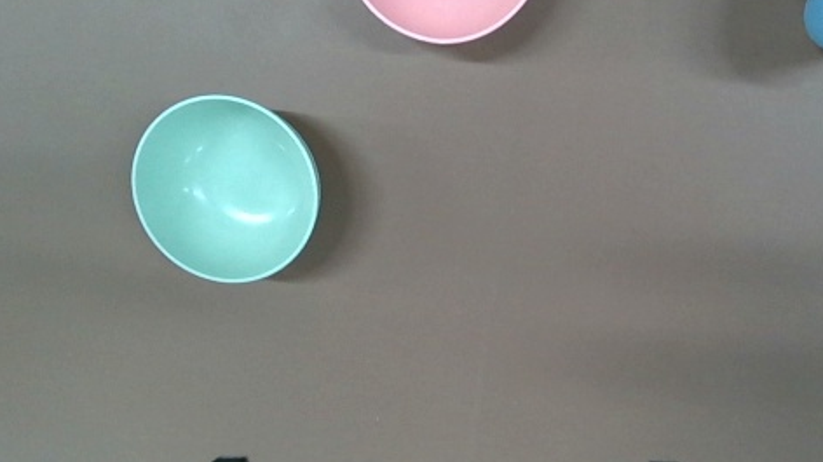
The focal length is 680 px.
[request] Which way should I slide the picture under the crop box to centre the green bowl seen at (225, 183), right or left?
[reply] right
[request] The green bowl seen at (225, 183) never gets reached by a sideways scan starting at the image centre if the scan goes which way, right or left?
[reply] right
